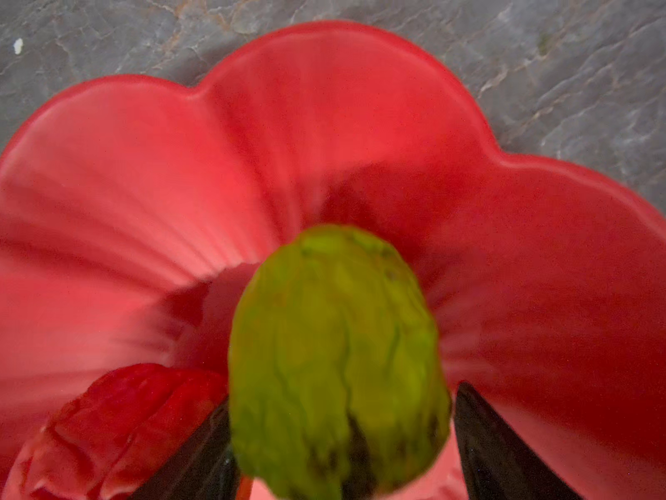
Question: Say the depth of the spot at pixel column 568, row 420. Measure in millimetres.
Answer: approx. 86 millimetres

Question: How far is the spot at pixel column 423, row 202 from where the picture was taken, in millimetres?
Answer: approx. 92 millimetres

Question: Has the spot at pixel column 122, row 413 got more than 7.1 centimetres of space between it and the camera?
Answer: yes

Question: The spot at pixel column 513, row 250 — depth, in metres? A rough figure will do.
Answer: approx. 0.09 metres

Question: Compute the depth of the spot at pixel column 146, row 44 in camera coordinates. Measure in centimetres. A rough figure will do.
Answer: approx. 14 centimetres

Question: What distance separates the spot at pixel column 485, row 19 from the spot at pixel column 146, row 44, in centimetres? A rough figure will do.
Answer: approx. 16 centimetres

